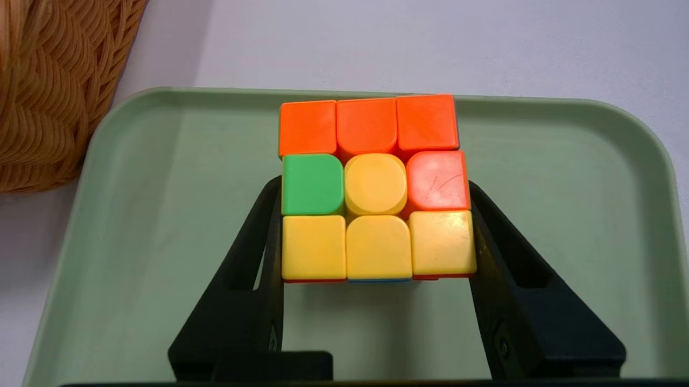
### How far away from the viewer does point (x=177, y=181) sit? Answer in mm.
177 mm

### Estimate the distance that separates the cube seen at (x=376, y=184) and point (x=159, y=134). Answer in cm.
13.6 cm

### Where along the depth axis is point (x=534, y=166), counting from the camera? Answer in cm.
16.2 cm

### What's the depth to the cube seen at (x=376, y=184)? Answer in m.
0.108 m

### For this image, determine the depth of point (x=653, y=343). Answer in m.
0.139 m

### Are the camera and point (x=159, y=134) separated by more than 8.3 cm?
yes

